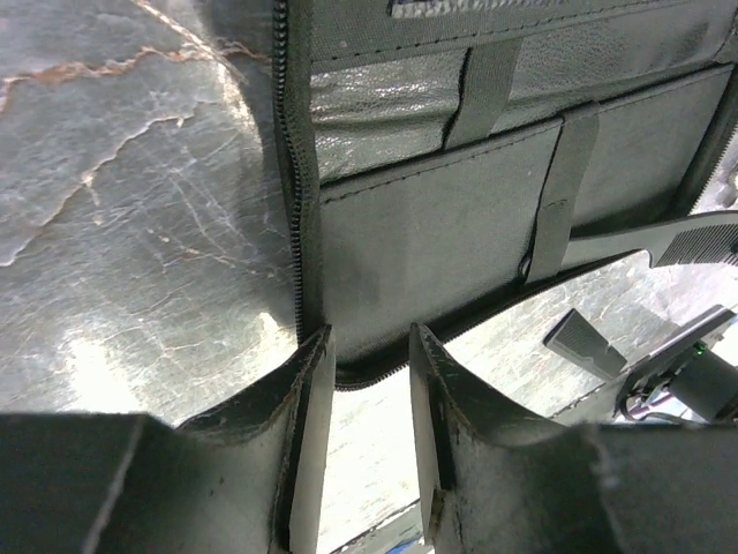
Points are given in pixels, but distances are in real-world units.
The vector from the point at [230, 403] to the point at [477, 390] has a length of 49 mm.
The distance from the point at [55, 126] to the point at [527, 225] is 154 mm.
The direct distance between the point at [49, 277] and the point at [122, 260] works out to 15 mm.
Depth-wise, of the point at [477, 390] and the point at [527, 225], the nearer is the point at [477, 390].
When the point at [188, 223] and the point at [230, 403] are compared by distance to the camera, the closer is the point at [230, 403].
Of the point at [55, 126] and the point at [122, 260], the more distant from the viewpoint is the point at [122, 260].
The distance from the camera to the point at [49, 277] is 100 mm.
